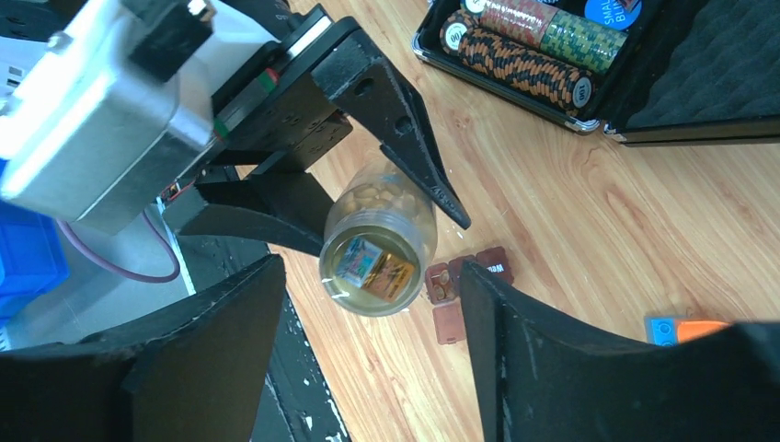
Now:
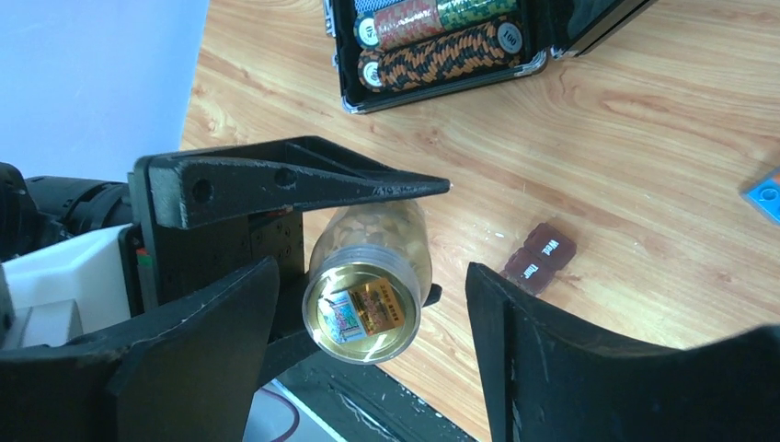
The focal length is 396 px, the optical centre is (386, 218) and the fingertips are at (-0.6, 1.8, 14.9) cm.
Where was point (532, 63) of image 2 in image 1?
[585, 123]
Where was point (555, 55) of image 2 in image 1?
[606, 131]
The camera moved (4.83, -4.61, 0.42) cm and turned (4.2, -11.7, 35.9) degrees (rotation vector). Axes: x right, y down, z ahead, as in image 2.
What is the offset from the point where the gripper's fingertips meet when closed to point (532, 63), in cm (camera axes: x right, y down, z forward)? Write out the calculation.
Same point in image 1: (585, 123)
Lens distortion: small
Corrected for the turn = (585, 123) rotated by (-4.2, 11.7, -35.9) degrees = (588, 11)
Shift in x = 588 - 532 = 56 px
Pixels from centre = 588 - 386 = 202 px
Depth = (focal length * move right - pixels from centre * move ahead) / shift = (396 * 4.83 - 202 * 0.42) / 56 = (1912.68 - 84.84) / 56 = 1827.84 / 56 = 32.6 cm
Right of the camera ≈ 12.2 cm
Down from the camera ≈ -13.0 cm
From the fingertips = (right, down, depth) - fingertips = (12.2, -13.0, 32.6) - (-0.6, 1.8, 14.9) = (12.8, -14.8, 17.7) cm
Between the fingers? no
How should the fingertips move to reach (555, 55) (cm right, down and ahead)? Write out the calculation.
Same point in image 1: (606, 131)
Lens distortion: small
Corrected for the turn = (606, 131) rotated by (-4.2, 11.7, -35.9) degrees = (614, 2)
Shift in x = 614 - 555 = 59 px
Pixels from centre = 614 - 386 = 228 px
Depth = (focal length * move right - pixels from centre * move ahead) / shift = (396 * 4.83 - 228 * 0.42) / 59 = (1912.68 - 95.76) / 59 = 1816.92 / 59 = 30.8 cm
Right of the camera ≈ 13.2 cm
Down from the camera ≈ -12.8 cm
From the fingertips = (right, down, depth) - fingertips = (13.2, -12.8, 30.8) - (-0.6, 1.8, 14.9) = (13.8, -14.6, 15.9) cm
Between the fingers? no
